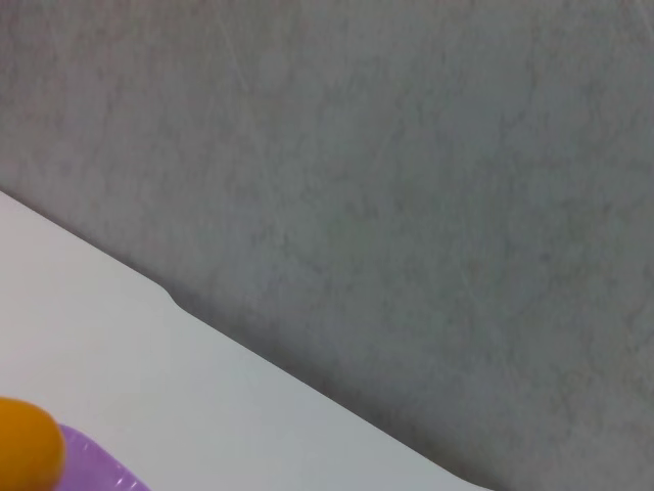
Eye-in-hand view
Tell me the distance between the camera and point [121, 212]. No need to be exact. 711 millimeters
Camera distance of point [367, 343]? No need to be exact. 600 millimeters
What distance separates point [318, 350] from the camera? No need to be exact. 621 millimeters
Verify: point [95, 68] has smaller depth from the camera than point [77, 288]. nope
